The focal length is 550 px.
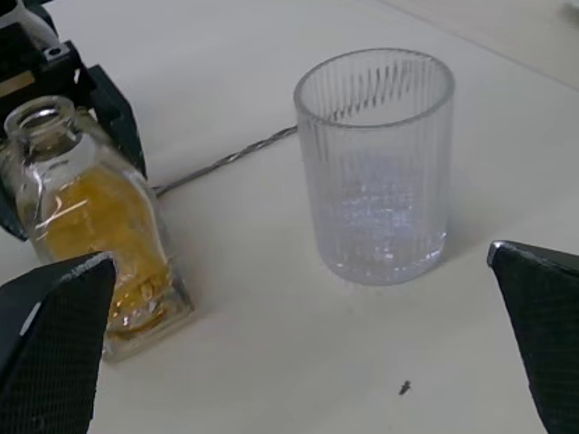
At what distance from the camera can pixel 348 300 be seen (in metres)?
0.272

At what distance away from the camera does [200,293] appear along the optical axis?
285mm

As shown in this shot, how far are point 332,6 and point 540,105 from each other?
0.238 meters

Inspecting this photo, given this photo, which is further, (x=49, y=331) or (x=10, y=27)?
(x=10, y=27)

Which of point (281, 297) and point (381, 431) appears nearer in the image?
point (381, 431)

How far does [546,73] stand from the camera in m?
0.392

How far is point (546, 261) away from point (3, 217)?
0.692ft

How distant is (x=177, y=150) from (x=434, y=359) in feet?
0.752

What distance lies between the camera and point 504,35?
1.446ft

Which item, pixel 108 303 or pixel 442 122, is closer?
pixel 108 303

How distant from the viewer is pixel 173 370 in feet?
0.827

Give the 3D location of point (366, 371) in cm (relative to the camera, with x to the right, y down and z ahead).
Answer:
(3.3, 6.8, 24.1)

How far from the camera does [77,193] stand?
21.3 centimetres

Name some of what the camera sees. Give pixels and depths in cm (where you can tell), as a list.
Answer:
- glass (374, 163)
- square bottle (92, 221): 22.0 cm

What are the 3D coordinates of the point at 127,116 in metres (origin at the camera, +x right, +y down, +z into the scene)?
(-0.076, -0.047, 0.254)

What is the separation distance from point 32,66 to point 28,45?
0.013 metres

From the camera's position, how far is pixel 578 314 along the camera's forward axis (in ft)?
0.260

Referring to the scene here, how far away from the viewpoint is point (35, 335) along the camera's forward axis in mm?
65
